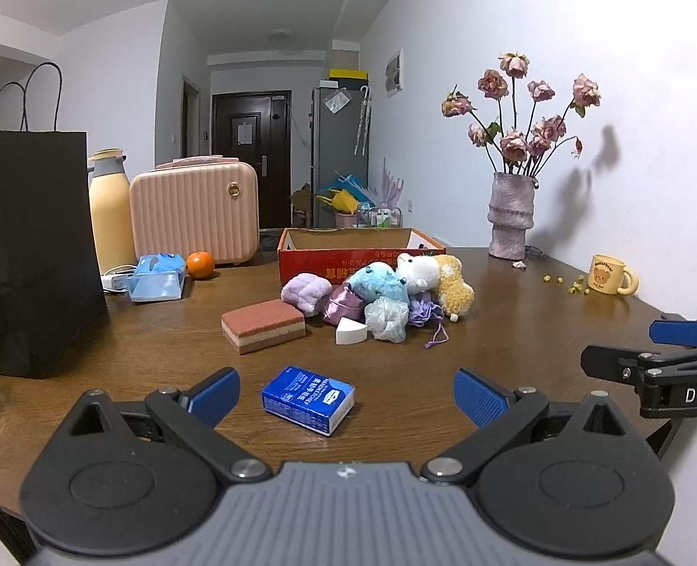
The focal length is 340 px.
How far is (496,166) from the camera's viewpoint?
3.979 ft

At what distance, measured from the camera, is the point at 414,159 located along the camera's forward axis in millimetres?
2066

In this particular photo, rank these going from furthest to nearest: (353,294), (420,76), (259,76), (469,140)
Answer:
(259,76)
(420,76)
(469,140)
(353,294)

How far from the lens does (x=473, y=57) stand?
1.208 meters

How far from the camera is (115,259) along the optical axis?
67.4 centimetres

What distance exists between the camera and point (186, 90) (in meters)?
3.166

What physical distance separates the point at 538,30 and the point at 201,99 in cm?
418.8

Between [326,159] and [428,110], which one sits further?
[326,159]

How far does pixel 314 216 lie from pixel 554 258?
8.835ft

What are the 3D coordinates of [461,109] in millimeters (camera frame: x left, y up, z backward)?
(-244, 377, -632)

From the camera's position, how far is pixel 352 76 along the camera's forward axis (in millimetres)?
2980

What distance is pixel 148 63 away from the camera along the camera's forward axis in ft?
6.749

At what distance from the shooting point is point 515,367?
0.377 meters

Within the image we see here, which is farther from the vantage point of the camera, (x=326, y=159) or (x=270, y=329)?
(x=326, y=159)

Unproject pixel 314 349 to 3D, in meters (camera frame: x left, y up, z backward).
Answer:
(0.043, -0.084, -0.420)

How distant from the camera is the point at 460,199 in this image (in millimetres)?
1538

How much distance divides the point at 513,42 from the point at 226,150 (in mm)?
4455

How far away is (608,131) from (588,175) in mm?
152

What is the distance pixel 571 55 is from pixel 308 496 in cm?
116.8

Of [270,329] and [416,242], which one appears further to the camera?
[416,242]

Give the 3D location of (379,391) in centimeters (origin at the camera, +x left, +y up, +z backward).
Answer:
(-3.3, -11.5, -34.1)

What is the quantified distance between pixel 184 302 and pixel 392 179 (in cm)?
224.3

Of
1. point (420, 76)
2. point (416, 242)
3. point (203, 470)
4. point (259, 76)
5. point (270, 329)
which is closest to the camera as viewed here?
point (203, 470)
